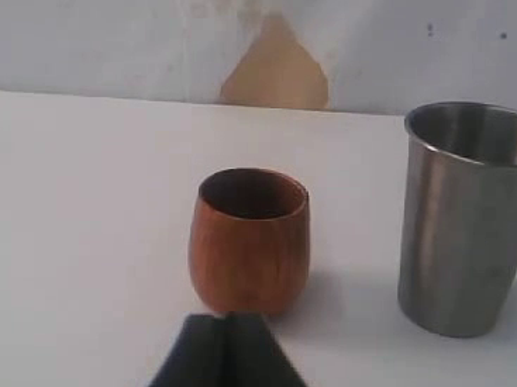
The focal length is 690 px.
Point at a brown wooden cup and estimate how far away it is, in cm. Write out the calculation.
Pixel: (250, 241)
Opposite edges: (189, 242), (309, 242)
Size in the image = 309 − 189 = 120 px
Actual size ≈ 6.9 cm
Distance from the camera = focal length × actual size / size in the image = 690 × 6.9 / 120 = 39.7 cm
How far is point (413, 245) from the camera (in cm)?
39.1
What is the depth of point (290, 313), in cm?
42.0
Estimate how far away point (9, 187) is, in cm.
54.7
